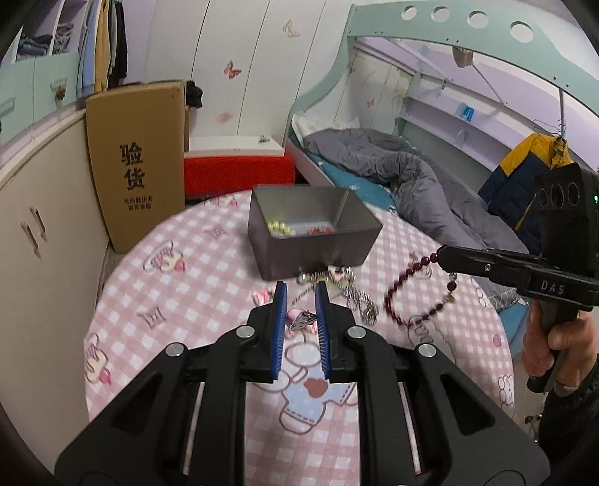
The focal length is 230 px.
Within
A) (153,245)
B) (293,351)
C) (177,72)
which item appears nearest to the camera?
(293,351)

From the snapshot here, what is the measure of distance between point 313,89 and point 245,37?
2.188ft

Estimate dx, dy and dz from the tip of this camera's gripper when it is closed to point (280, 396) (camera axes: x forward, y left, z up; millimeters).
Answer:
(26, 17, -104)

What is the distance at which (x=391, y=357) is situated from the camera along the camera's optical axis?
6.3 centimetres

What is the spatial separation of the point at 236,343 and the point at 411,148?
185.3 centimetres

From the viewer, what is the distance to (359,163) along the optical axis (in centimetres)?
129.6

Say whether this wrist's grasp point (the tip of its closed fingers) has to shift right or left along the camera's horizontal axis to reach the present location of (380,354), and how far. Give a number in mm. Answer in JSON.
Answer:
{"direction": "right", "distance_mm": 26}

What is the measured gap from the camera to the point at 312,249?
0.242 meters

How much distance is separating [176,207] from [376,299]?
3.406ft

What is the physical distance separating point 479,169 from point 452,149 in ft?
1.022

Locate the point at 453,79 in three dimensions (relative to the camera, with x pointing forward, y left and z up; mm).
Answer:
(1364, -1342, 1336)

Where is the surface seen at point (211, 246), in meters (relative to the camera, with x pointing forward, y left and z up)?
(0.270, 0.111, -0.020)

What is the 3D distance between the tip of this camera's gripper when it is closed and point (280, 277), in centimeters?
12.9

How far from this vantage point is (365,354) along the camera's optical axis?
0.217 feet

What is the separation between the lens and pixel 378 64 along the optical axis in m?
1.537

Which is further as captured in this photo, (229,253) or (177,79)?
(177,79)

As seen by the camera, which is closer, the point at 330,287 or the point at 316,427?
the point at 316,427

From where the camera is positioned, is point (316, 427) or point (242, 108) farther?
point (242, 108)

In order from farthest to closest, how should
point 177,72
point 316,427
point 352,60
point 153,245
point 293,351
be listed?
point 352,60
point 177,72
point 153,245
point 293,351
point 316,427

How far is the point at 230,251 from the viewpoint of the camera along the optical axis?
27.3 centimetres

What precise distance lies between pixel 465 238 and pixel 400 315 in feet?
2.241

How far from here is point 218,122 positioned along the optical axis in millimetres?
1447

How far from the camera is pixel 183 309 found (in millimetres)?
197

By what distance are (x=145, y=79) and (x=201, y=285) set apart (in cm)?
156.5

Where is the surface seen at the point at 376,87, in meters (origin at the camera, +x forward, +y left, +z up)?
(1.693, -0.672, 1.278)

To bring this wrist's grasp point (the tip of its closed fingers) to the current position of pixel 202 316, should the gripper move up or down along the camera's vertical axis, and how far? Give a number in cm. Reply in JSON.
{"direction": "down", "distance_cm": 4.8}

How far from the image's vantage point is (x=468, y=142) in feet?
4.606
